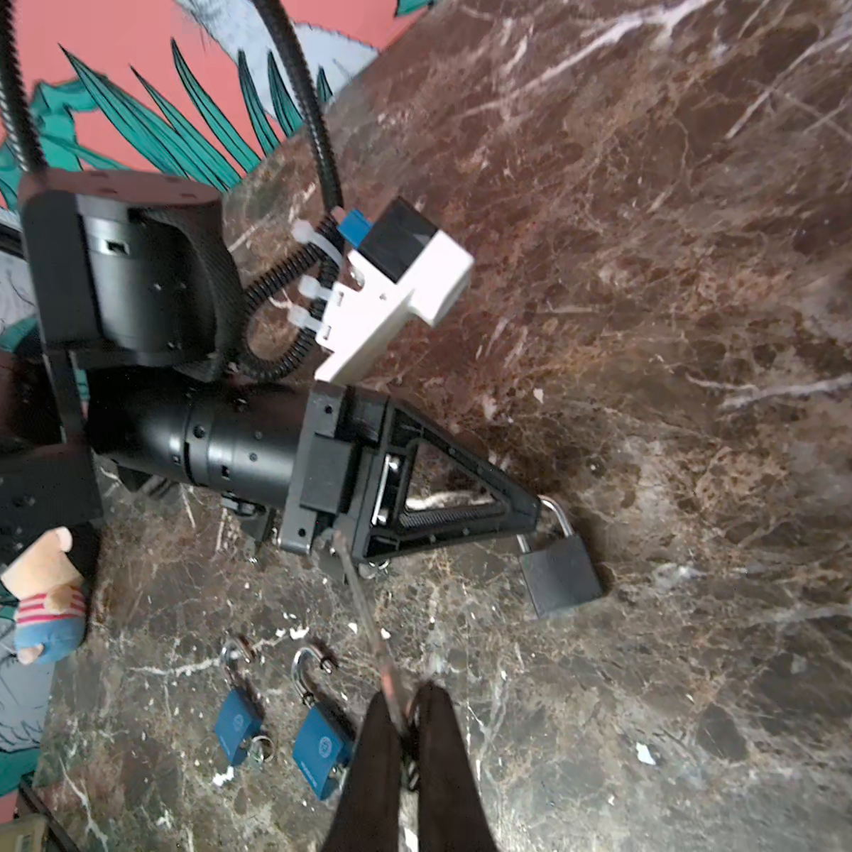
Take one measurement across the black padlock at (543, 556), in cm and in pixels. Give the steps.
Physical span ~ 3.0 cm
Opposite edges: (522, 565), (583, 541)
Span in pixels = sqrt((583 - 522)**2 + (565 - 541)**2) = 66 px
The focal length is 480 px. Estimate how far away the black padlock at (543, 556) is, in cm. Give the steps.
Distance = focal length * physical span / span in pixels = 480 * 3.0 / 66 = 21.8 cm
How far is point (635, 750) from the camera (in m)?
0.196
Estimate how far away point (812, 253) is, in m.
0.189
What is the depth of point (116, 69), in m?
0.499
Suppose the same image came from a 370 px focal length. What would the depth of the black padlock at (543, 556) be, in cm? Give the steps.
Distance = focal length * physical span / span in pixels = 370 * 3.0 / 66 = 16.8 cm
